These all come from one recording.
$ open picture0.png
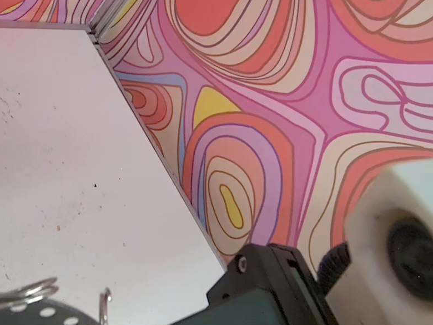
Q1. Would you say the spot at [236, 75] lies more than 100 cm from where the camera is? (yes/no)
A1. No.

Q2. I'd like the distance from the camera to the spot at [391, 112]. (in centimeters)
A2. Seen from the camera, the spot at [391, 112] lies at a depth of 68.9 cm.

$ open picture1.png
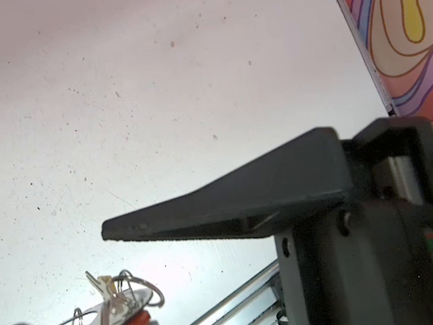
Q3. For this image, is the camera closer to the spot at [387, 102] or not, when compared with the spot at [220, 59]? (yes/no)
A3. No.

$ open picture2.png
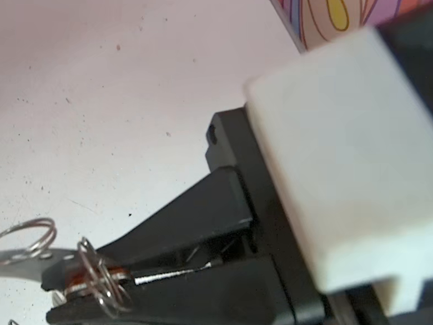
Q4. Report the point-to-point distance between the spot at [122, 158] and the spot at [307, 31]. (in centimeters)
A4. The distance separating the spot at [122, 158] and the spot at [307, 31] is roughly 47.7 cm.

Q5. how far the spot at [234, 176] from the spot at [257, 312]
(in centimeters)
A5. The distance from the spot at [234, 176] to the spot at [257, 312] is 4.1 cm.

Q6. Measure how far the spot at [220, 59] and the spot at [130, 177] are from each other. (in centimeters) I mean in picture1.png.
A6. The Euclidean distance from the spot at [220, 59] to the spot at [130, 177] measures 21.6 cm.

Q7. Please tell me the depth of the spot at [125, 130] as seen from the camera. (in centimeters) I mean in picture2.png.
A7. The spot at [125, 130] lies at roughly 50.1 cm from the camera.

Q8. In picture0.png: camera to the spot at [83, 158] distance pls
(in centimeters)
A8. Along the camera's viewing axis, the spot at [83, 158] is 64.7 cm out.

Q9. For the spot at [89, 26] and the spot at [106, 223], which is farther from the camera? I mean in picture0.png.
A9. Seen from the camera, of the spot at [89, 26] and the spot at [106, 223] the further one is the spot at [89, 26].

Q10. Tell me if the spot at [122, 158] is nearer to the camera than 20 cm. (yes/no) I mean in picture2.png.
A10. No.

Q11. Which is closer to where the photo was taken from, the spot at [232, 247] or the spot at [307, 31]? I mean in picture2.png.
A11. Of the spot at [232, 247] and the spot at [307, 31], the lower depth value goes to the spot at [232, 247].

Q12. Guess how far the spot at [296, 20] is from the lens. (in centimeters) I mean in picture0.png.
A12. The distance between the lens and the spot at [296, 20] is 71.7 cm.

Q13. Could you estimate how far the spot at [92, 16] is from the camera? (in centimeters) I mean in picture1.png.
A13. The spot at [92, 16] sits 46.8 cm from the camera.

